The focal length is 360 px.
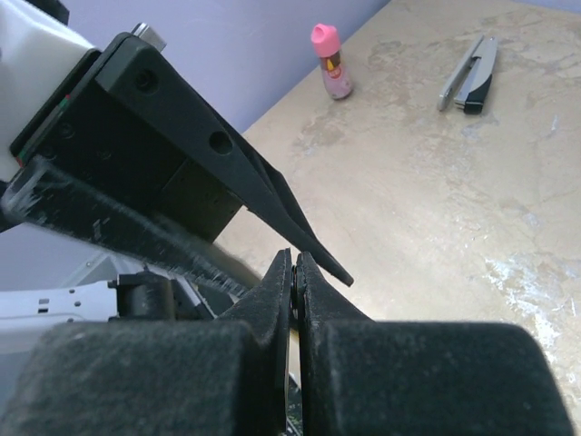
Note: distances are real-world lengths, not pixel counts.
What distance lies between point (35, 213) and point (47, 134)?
26 mm

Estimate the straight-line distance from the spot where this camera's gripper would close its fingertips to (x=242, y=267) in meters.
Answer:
0.026

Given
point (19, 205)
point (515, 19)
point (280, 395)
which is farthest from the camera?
point (515, 19)

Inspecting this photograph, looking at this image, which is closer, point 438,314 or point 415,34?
point 438,314

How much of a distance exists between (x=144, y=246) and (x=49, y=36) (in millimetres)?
75

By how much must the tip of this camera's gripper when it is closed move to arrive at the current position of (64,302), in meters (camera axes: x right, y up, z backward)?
(-0.238, -0.066, -0.214)

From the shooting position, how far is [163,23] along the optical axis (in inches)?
21.14

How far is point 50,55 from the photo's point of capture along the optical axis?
11.1cm

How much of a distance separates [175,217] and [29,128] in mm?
66

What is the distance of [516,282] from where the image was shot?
1.329ft

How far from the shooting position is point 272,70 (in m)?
0.701

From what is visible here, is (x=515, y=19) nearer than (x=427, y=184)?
No

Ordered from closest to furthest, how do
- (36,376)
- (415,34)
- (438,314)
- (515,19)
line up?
(36,376)
(438,314)
(515,19)
(415,34)

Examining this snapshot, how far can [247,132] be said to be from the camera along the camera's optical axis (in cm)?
69.7

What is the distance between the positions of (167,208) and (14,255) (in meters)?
0.592

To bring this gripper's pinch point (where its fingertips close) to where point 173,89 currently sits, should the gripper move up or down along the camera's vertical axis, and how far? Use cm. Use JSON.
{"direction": "up", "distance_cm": 6.2}

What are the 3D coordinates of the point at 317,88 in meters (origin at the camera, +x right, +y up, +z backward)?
(0.040, 0.260, -0.689)

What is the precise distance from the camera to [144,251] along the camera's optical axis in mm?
138

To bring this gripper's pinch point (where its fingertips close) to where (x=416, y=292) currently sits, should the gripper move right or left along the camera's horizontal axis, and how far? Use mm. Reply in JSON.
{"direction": "right", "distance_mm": 149}

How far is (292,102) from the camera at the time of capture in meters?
0.694

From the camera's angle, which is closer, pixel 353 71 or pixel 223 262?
pixel 223 262

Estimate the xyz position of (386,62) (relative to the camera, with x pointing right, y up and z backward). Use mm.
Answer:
(166, 298, -658)

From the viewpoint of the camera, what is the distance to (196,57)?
0.596m

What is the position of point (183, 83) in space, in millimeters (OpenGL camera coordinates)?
(-40, 49, -124)

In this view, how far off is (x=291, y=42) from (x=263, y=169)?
61.6cm

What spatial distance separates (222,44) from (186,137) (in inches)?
22.16

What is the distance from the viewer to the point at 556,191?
0.438 metres
